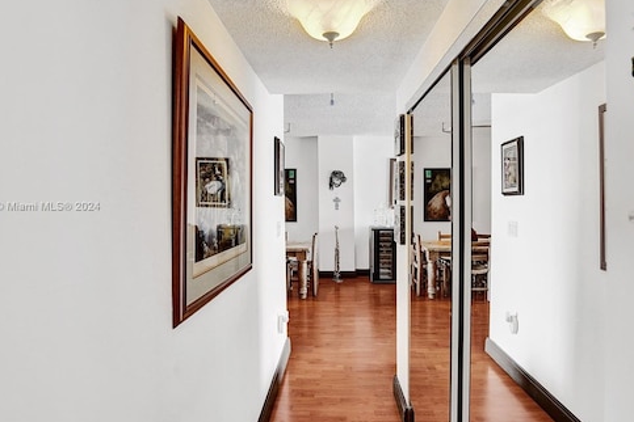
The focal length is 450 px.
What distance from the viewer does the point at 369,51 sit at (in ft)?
7.77

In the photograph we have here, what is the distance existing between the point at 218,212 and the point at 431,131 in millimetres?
1129

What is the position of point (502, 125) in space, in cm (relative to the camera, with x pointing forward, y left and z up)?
(131, -56, 26)

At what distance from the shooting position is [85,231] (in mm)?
901

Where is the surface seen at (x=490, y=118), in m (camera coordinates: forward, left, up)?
(1.41, -0.57, 0.30)

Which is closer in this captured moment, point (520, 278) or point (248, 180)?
point (520, 278)

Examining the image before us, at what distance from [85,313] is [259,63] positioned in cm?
197

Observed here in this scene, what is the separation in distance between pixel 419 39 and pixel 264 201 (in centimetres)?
138

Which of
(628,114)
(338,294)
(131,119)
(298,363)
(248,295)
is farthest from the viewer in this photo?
(338,294)

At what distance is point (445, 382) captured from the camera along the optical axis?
196 centimetres

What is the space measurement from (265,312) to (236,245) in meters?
1.11

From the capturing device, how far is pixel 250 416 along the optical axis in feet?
7.93

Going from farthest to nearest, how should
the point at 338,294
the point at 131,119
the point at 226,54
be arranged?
the point at 338,294 → the point at 226,54 → the point at 131,119

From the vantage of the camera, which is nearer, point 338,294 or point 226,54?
point 226,54

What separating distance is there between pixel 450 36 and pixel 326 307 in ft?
14.8

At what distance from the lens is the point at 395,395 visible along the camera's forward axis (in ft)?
10.2

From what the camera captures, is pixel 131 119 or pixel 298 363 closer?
pixel 131 119

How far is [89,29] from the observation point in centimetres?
92

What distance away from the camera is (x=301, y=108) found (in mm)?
5117

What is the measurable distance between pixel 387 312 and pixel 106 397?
15.4ft

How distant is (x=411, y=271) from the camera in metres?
2.57

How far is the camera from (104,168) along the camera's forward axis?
961mm

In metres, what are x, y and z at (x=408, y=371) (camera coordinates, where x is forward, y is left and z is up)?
(2.74, -0.57, -1.00)
